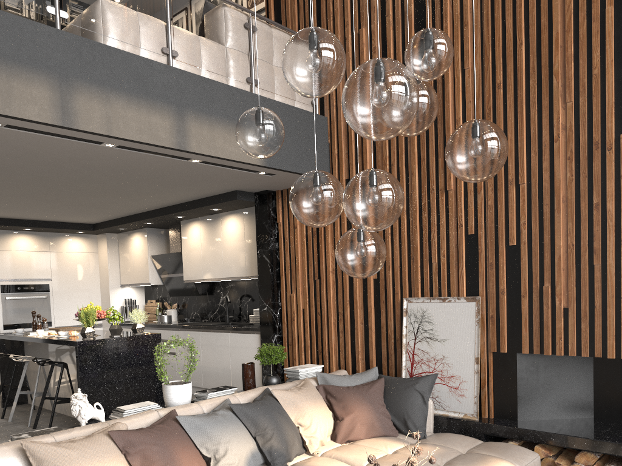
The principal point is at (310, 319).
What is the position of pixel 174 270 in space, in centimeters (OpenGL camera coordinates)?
(-195, 69, -757)

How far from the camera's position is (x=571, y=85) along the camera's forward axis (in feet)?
12.3

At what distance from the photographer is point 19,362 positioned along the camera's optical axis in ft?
21.9

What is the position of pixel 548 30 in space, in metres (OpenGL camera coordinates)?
(1.72, 2.09, -3.84)

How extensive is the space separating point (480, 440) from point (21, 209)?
5763 mm

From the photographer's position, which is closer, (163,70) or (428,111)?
(428,111)

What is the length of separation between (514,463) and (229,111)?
11.2ft

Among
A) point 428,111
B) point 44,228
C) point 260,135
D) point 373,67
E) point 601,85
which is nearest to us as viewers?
point 373,67

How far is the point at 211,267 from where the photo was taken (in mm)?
6774

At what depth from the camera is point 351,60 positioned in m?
5.01

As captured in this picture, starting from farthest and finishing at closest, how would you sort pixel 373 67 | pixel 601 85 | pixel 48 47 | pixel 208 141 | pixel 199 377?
pixel 199 377 > pixel 208 141 > pixel 601 85 > pixel 48 47 > pixel 373 67

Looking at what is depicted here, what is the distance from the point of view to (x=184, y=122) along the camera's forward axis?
401cm

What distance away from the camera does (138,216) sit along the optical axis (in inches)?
276

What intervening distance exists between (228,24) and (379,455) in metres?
3.67

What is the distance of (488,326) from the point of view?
4.29 metres

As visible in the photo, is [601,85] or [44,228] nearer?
[601,85]

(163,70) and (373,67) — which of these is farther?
(163,70)

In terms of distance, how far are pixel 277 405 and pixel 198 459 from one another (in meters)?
0.80

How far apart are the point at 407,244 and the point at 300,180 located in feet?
8.91

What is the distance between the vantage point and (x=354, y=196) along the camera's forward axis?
1980mm

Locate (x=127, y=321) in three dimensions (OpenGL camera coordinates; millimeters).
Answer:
(-2888, -38, -8383)

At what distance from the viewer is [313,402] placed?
401 centimetres

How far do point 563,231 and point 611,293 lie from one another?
1.82 ft
